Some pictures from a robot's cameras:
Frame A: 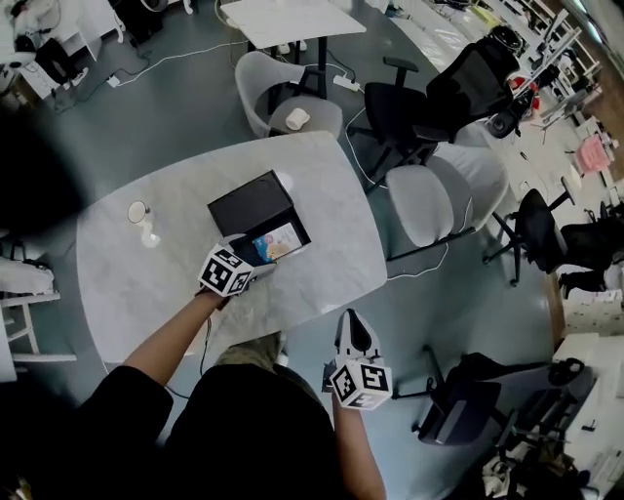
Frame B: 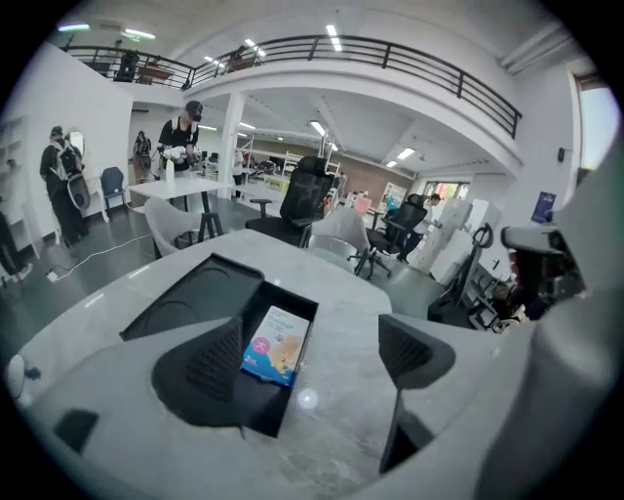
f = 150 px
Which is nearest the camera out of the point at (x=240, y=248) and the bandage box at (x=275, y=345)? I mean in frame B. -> It's the bandage box at (x=275, y=345).
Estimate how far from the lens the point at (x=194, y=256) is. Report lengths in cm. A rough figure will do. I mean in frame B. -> Estimated at 38 cm.
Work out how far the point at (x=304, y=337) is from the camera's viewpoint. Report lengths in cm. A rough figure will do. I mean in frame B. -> 25 cm, roughly.
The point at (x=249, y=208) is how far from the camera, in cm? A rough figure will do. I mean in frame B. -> Its depth is about 304 cm.
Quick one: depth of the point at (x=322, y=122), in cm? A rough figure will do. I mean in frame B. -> 355 cm or so.
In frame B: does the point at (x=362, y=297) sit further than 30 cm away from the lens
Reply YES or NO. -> YES
